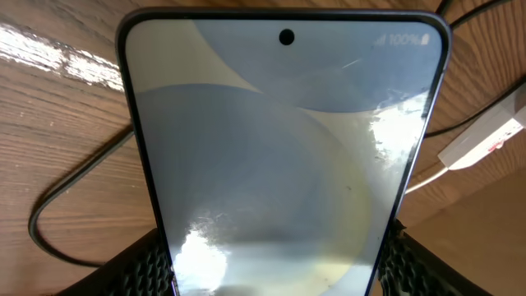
(1) How far to the left or right of where the gripper is pointing is the phone?
Solution: 5 millimetres right
